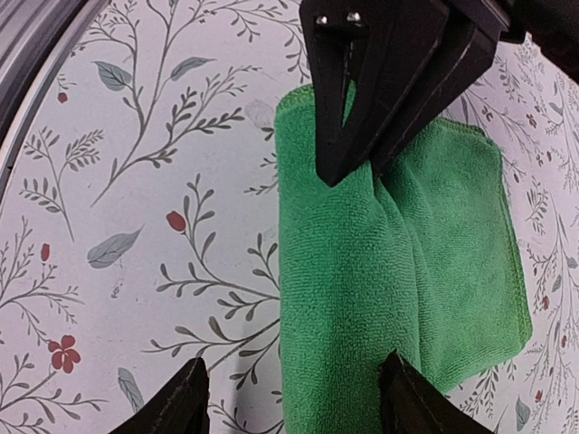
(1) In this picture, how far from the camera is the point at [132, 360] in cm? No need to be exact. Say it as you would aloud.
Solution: twelve centimetres
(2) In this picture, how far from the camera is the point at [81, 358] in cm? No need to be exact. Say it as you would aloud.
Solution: eleven centimetres
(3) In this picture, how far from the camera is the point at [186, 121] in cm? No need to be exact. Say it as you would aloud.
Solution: fifteen centimetres
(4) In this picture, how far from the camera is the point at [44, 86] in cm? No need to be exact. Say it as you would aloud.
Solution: fourteen centimetres
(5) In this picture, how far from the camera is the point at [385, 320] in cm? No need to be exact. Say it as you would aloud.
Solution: ten centimetres
